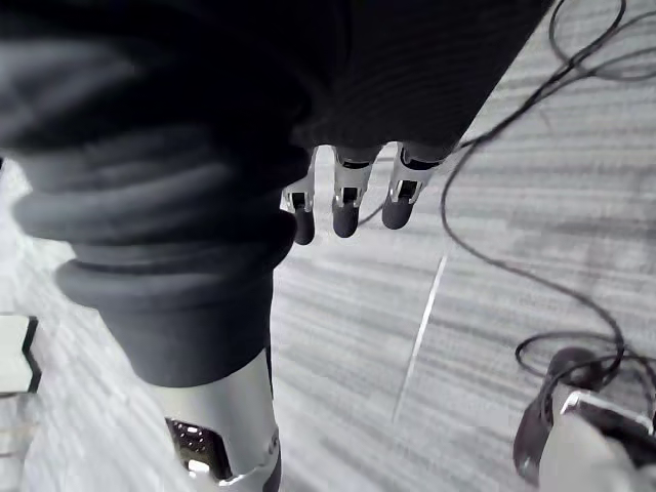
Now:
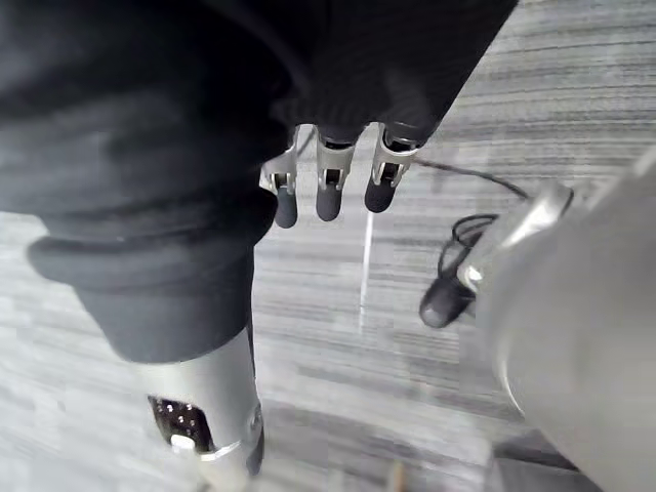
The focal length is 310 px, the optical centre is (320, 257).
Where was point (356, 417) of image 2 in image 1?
out of view
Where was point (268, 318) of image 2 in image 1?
[307, 373]
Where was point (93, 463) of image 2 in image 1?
[128, 464]
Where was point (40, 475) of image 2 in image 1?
[89, 458]
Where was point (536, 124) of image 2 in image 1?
[651, 226]
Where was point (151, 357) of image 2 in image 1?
on the gripper
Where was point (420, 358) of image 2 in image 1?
[461, 479]
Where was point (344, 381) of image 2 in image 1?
[366, 474]
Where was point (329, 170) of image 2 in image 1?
moved
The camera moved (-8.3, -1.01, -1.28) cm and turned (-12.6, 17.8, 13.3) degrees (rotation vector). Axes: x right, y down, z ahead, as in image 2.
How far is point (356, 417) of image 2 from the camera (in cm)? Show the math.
Match in image 1: out of view, so can't triangulate
Depth by eye ≈ 66.2 cm
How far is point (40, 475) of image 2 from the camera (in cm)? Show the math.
Match in image 1: (89, 458)
Lens distortion: too large to triangulate
Depth by eye ≈ 112.2 cm
